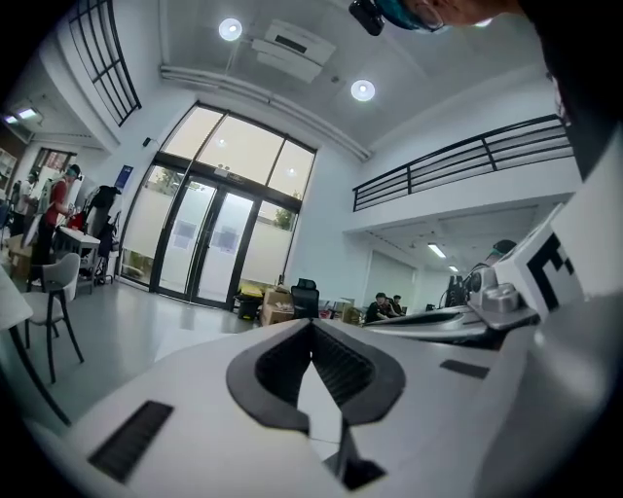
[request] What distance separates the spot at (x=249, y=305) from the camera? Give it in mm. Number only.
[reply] 2533
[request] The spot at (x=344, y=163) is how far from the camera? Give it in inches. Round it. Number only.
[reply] 151
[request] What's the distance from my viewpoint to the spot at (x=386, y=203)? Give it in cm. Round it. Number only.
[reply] 263
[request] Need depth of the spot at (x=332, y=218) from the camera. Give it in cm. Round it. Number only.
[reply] 356
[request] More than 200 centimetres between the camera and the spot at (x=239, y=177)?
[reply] yep
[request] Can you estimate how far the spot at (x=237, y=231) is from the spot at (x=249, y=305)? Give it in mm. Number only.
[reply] 1512
